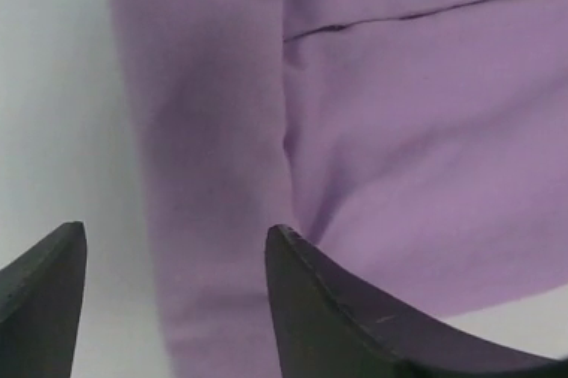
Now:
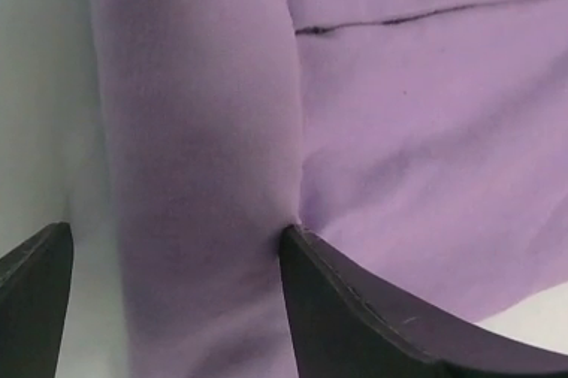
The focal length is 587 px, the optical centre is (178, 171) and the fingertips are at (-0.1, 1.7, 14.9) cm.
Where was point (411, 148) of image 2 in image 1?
[438, 129]
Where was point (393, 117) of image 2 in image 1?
[415, 101]
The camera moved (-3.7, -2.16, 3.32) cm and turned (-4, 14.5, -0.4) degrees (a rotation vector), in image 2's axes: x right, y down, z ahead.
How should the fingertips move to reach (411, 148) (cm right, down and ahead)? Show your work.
Match in image 1: (438, 129)
Lens distortion: small
Without the rotation = (438, 129) rotated by (4, -14.5, 0.4) degrees = (277, 93)
Parallax in x = 277 - 411 = -134 px
Pixels from centre = 277 - 178 = 99 px
Depth = (focal length · move right - pixels from centre · move ahead) / parallax = (587 · (-3.7) - 99 · 3.32) / (-134) = (-2171.9 - 328.68) / (-134) = -2500.58 / (-134) = 18.7 cm
Right of the camera = (x - centre x) · depth / focal length = (411 - 178) · 18.7 / 587 = 7.4 cm
Down from the camera = (y - centre y) · depth / focal length = (148 - 171) · 18.7 / 587 = -0.7 cm
Offset = (right, down, depth) - fingertips = (7.4, -0.7, 18.7) - (-0.1, 1.7, 14.9) = (7.5, -2.4, 3.8) cm
Between the fingers? no
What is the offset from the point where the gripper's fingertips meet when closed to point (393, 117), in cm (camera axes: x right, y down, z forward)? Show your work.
Match in image 1: (415, 101)
Lens distortion: small
Without the rotation = (415, 101) rotated by (4, -14.5, 0.4) degrees = (257, 66)
Parallax in x = 257 - 393 = -136 px
Pixels from centre = 257 - 178 = 79 px
Depth = (focal length · move right - pixels from centre · move ahead) / parallax = (587 · (-3.7) - 79 · 3.32) / (-136) = (-2171.9 - 262.28) / (-136) = -2434.18 / (-136) = 17.9 cm
Right of the camera = (x - centre x) · depth / focal length = (393 - 178) · 17.9 / 587 = 6.6 cm
Down from the camera = (y - centre y) · depth / focal length = (117 - 171) · 17.9 / 587 = -1.6 cm
Offset = (right, down, depth) - fingertips = (6.6, -1.6, 17.9) - (-0.1, 1.7, 14.9) = (6.7, -3.3, 3.0) cm
Between the fingers? no
